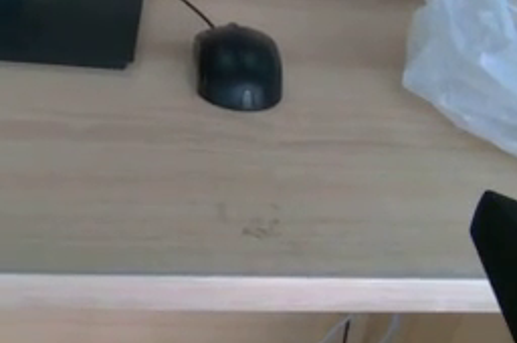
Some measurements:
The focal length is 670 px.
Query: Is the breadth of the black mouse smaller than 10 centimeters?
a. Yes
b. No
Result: a
